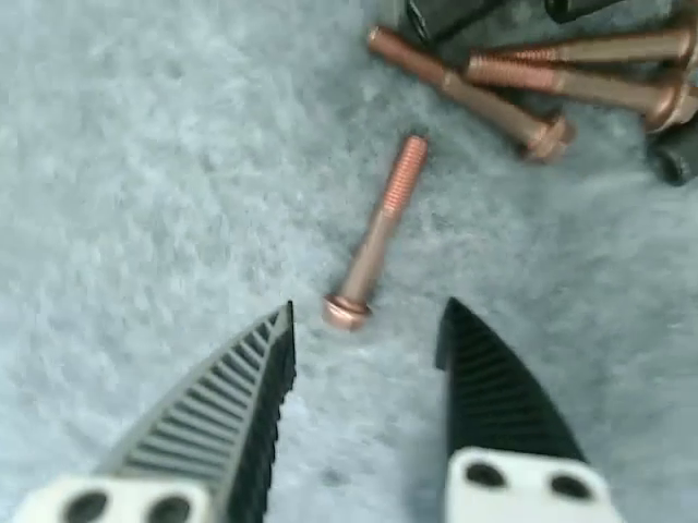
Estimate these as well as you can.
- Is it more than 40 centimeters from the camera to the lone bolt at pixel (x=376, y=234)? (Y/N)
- N
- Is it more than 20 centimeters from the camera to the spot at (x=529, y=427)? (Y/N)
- N
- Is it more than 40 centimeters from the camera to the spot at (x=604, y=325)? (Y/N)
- N
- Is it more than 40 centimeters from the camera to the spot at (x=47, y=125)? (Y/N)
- N
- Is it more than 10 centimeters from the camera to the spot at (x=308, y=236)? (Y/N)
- Y
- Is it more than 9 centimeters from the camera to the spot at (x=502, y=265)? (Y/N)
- Y
